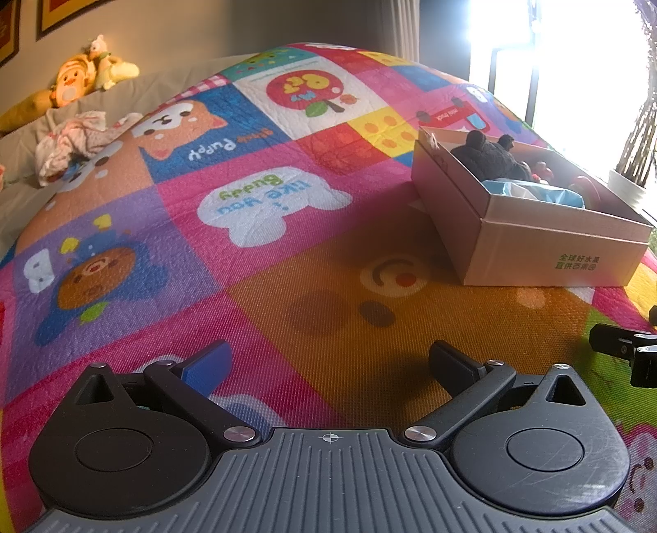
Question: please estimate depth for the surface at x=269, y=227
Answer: Approximately 261mm.

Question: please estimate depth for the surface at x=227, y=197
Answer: Approximately 313mm.

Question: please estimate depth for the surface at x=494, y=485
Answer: Approximately 41mm.

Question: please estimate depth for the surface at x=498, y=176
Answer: Approximately 233mm.

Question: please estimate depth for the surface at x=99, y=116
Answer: Approximately 821mm.

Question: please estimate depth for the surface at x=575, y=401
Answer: Approximately 66mm.

